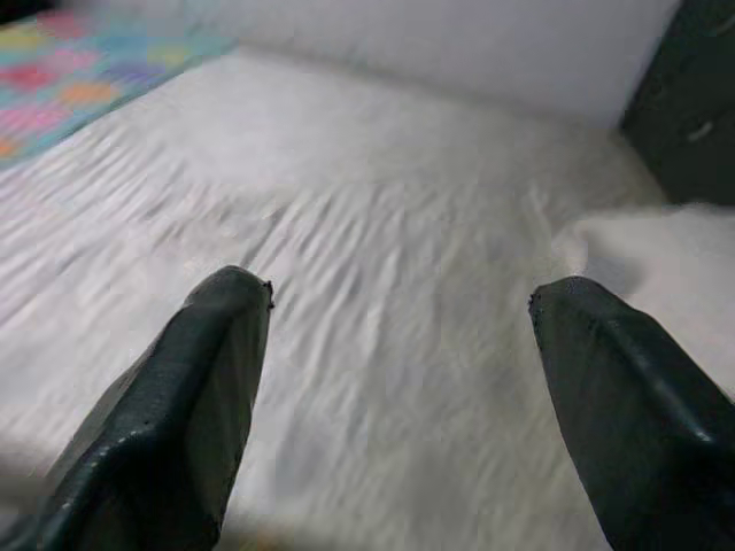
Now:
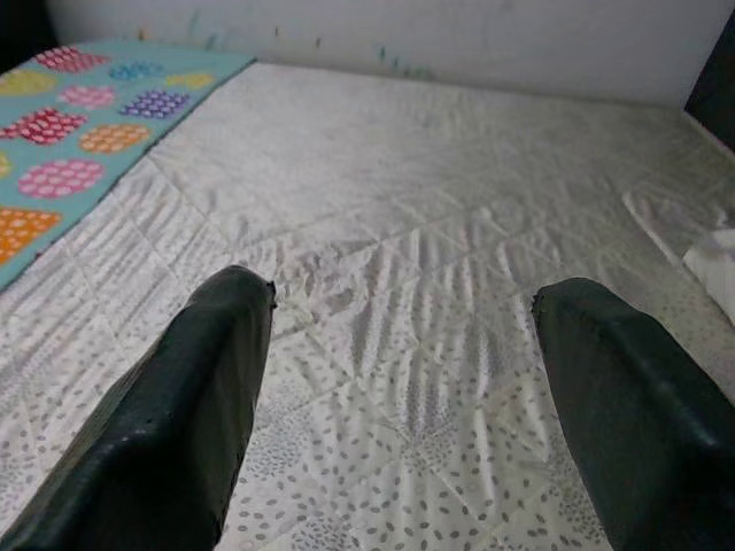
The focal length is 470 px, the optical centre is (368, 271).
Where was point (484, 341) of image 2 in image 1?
[351, 277]
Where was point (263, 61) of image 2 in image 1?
[244, 43]
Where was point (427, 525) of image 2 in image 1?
hidden
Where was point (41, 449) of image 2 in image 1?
out of view
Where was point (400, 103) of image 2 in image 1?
[356, 95]
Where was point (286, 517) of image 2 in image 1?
hidden
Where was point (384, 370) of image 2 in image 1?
hidden
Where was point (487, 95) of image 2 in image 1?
[440, 97]
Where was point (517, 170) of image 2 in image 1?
[439, 158]
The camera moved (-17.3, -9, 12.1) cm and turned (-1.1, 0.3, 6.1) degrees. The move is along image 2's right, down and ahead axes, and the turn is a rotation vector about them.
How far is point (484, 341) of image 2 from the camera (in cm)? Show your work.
In image 1: (351, 277)
Lens distortion: small
With the camera's turn undone = (351, 277) rotated by (1.1, -0.3, -6.1) degrees = (349, 270)
Disparity in x = 349 - 484 = -135 px
Pixels from centre = 349 - 368 = -19 px
Depth = (focal length * move right - pixels from centre * move ahead) / disparity = (470 * (-17.3) - (-19) * 12.1) / (-135) = (-8131 - (-229.9)) / (-135) = -7901.1 / (-135) = 58.5 cm
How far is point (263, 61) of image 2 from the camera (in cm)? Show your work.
In image 1: (244, 43)
Lens distortion: small
With the camera's turn undone = (244, 43) rotated by (1.1, -0.3, -6.1) degrees = (216, 46)
Disparity in x = 216 - 263 = -47 px
Pixels from centre = 216 - 368 = -152 px
Depth = (focal length * move right - pixels from centre * move ahead) / disparity = (470 * (-17.3) - (-152) * 12.1) / (-47) = (-8131 - (-1839.2)) / (-47) = -6291.8 / (-47) = 133.9 cm
